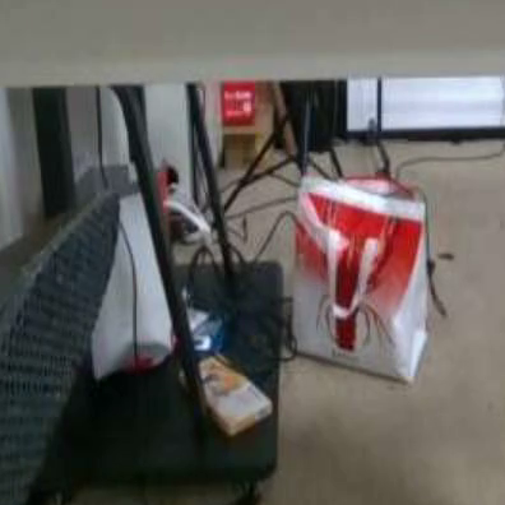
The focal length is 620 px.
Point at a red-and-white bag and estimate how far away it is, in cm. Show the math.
Location: (361, 231)
Endpoints: (293, 279), (426, 279)
Span in pixels = 426 - 293 = 133 px
True span ≈ 29.6 cm
Distance = focal length × true span / span in pixels = 620 × 29.6 / 133 = 138.0 cm
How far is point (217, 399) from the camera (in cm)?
113.3
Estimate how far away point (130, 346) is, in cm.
116.5
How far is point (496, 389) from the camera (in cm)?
135.9
